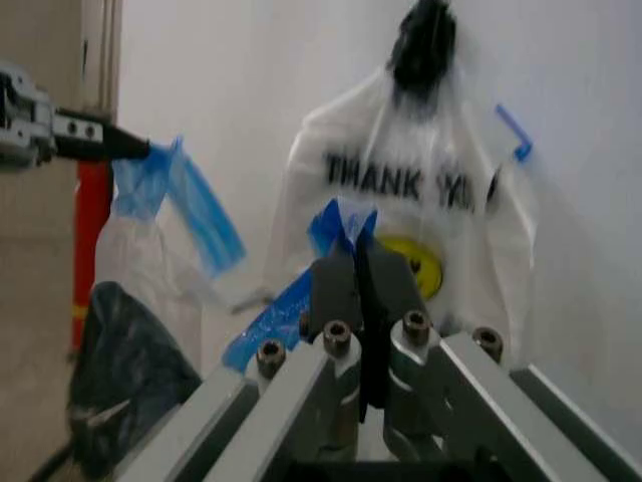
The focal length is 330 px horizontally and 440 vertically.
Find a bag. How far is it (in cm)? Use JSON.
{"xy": [406, 146], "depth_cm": 43.3}
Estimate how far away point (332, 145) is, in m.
0.482
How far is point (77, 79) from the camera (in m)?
1.798
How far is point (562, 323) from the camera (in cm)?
37.5
